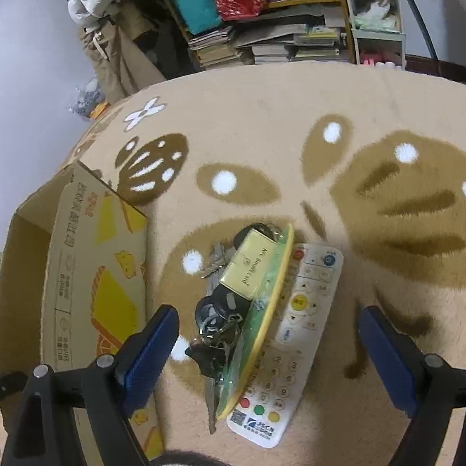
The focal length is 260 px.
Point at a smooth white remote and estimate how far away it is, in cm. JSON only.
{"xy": [264, 411], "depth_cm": 13.7}
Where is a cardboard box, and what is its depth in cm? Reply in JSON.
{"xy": [71, 288], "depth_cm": 13.0}
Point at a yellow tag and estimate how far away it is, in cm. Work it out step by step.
Location: (243, 275)
Opposite edges: (234, 292), (265, 236)
Span in pixels = sqrt((265 - 234)**2 + (292 - 236)**2) = 64 px
Physical span ~ 4.9 cm
Depth = focal length * physical span / span in pixels = 260 * 4.9 / 64 = 19.9 cm
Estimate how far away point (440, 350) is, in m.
0.132
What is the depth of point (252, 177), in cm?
23.6
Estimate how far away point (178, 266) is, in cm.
21.7
